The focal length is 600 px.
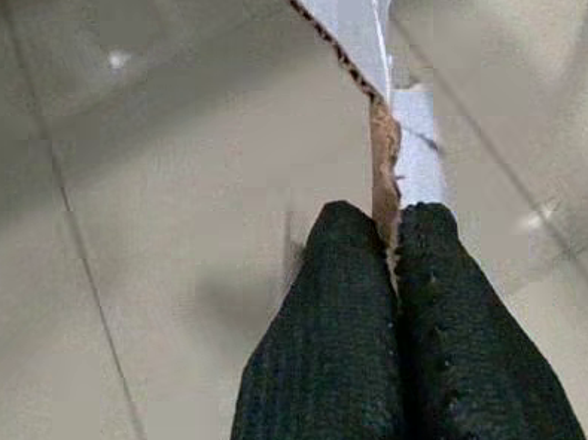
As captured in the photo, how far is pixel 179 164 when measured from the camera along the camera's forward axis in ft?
2.84

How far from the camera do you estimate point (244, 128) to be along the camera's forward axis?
0.86m

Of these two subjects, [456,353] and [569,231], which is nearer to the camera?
[456,353]

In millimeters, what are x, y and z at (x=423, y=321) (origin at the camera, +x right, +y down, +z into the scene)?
(14, 11, 67)

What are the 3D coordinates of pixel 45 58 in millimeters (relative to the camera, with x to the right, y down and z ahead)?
(-403, -263, 989)

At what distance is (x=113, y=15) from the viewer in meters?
0.99

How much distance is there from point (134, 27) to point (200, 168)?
11.54 inches

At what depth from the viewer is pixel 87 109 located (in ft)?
3.06

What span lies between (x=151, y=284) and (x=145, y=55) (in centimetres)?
36.8

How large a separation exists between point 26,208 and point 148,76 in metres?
0.26

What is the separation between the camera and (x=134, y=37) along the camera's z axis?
962 millimetres

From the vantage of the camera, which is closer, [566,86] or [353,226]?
[353,226]

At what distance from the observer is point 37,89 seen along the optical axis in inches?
38.16

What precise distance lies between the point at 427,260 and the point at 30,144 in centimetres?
96.2

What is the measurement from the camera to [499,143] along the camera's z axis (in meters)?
0.78

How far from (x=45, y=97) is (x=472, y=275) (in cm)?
99.8

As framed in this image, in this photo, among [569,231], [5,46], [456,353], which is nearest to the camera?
[456,353]

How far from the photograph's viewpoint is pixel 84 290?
2.753ft

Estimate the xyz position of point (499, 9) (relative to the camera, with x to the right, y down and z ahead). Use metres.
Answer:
(0.299, -0.307, 0.839)

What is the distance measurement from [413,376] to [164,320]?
767mm

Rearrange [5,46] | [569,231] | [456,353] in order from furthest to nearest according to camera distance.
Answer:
[5,46] → [569,231] → [456,353]

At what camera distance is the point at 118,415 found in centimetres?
77.6

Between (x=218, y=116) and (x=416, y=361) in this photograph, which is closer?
(x=416, y=361)
